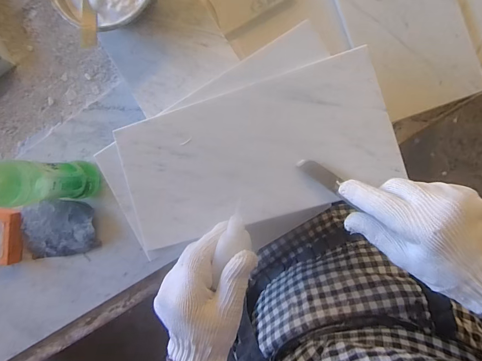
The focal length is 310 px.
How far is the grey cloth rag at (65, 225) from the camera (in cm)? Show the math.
Opposite edges: (22, 229), (96, 230)
Physical size ≈ 12.6 cm
Size in pixels = √((96 − 22)² + (230 − 229)²) = 74 px
Distance = focal length × physical size ÷ size in pixels = 310 × 12.6 ÷ 74 = 52.8 cm
